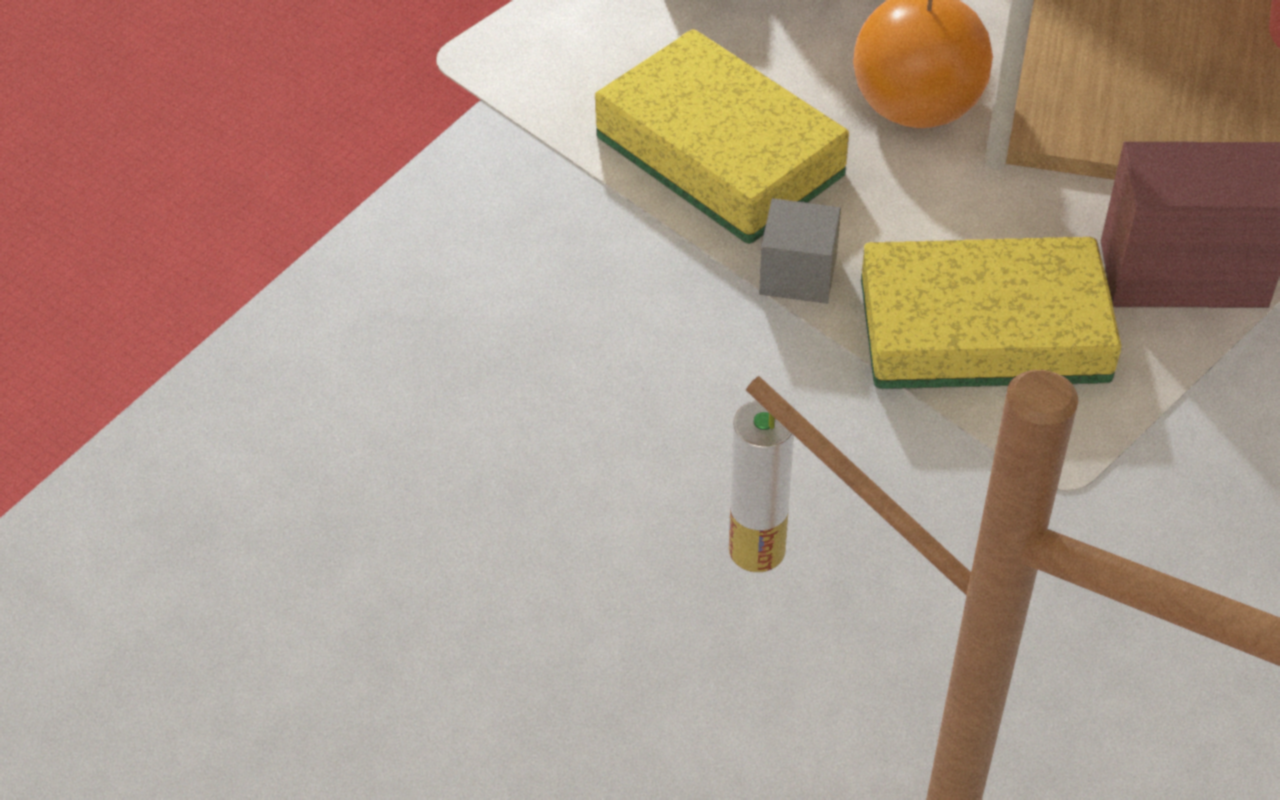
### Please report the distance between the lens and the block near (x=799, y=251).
37.6 inches

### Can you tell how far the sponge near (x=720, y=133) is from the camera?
39.8 inches

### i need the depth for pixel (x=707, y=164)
39.3 inches

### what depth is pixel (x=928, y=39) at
39.7 inches

